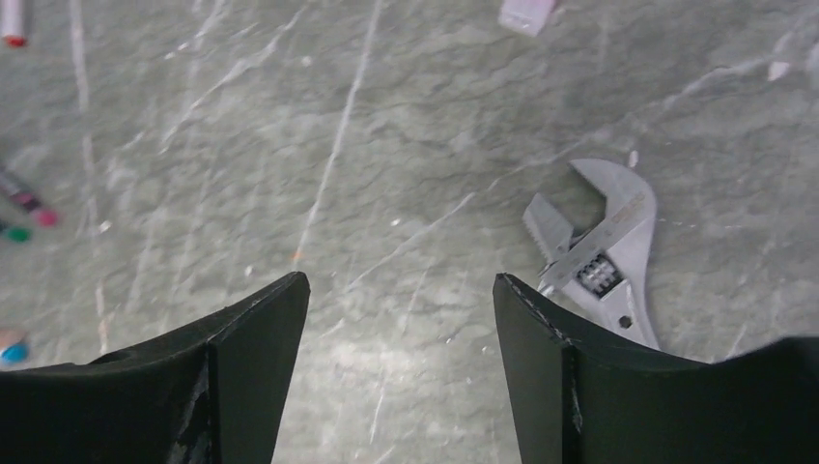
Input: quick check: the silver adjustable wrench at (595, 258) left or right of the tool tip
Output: Right.
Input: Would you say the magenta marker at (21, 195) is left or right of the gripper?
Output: Left.
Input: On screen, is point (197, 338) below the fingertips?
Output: Yes.
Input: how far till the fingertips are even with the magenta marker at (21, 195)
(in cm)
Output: 11.8 centimeters.
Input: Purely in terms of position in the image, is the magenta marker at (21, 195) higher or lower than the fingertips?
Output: Higher.
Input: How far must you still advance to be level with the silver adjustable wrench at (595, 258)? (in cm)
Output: 4.0 centimeters.
